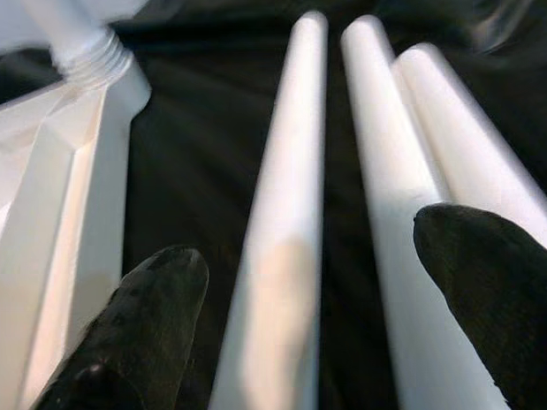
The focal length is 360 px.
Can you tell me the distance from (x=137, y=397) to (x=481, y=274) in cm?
6.9

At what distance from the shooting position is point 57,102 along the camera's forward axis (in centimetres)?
25.6

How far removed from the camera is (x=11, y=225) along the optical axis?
0.182 metres

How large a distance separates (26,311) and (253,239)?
0.380ft

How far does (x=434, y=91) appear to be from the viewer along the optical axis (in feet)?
0.684

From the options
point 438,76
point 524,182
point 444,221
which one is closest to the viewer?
point 444,221

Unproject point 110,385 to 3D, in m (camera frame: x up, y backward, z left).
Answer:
(-0.028, -0.057, 0.026)

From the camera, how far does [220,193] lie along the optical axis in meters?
0.207

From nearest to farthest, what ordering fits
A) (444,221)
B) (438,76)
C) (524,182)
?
(444,221)
(524,182)
(438,76)

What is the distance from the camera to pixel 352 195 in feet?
0.614

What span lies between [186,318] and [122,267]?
0.116m

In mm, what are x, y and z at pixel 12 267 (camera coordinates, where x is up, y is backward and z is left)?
(-30, -173, 125)

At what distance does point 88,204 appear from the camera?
0.187 m

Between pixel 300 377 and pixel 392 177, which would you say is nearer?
pixel 300 377

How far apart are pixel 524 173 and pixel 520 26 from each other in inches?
6.90

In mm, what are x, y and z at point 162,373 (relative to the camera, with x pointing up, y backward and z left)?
(-32, -69, 21)

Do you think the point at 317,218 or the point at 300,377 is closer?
the point at 300,377

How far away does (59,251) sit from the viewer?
7.92 inches

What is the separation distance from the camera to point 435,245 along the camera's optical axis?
9.1cm

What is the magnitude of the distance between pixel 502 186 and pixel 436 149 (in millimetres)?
40

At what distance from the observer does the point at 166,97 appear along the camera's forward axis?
0.298 metres

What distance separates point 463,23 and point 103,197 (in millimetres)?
299
